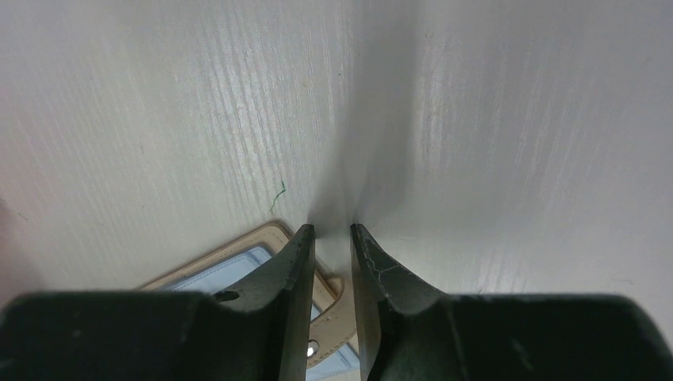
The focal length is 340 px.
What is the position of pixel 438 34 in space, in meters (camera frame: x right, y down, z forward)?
(0.033, -0.051, 0.110)

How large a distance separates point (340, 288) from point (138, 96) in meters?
0.12

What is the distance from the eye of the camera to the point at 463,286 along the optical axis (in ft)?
0.54

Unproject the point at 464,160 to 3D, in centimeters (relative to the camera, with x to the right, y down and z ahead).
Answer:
(5.0, -1.2, 13.2)

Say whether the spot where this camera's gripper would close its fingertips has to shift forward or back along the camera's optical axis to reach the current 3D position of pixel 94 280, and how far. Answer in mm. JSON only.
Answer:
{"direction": "forward", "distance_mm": 32}

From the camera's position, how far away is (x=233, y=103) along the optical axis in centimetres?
12.7

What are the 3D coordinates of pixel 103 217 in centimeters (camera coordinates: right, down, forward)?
(-10.8, 1.2, 16.0)

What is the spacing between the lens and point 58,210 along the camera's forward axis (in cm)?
15.9

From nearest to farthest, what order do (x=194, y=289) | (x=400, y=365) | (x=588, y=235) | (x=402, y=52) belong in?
(x=400, y=365)
(x=402, y=52)
(x=588, y=235)
(x=194, y=289)

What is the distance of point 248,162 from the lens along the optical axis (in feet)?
0.46

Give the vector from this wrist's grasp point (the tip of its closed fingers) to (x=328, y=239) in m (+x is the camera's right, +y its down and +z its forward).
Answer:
(-0.001, 0.005, 0.007)

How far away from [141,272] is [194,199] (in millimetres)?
60

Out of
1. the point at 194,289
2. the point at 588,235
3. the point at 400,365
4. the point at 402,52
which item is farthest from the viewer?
the point at 194,289

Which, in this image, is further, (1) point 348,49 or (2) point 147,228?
(2) point 147,228

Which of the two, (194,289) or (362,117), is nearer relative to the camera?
(362,117)

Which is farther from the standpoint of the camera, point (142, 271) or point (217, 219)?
point (142, 271)

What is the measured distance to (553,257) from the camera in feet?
0.50

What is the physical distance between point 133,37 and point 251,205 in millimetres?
75

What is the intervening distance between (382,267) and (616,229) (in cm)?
11.5

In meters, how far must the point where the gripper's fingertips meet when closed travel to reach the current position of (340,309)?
0.04

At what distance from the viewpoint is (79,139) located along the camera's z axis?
0.457 ft

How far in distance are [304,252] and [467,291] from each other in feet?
0.32

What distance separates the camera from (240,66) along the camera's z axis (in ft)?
0.39

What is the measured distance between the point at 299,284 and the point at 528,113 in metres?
0.10

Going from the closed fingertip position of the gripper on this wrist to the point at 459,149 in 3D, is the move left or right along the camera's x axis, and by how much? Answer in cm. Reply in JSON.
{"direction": "right", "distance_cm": 4.9}

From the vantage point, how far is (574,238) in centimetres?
14.6

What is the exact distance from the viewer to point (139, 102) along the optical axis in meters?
0.13
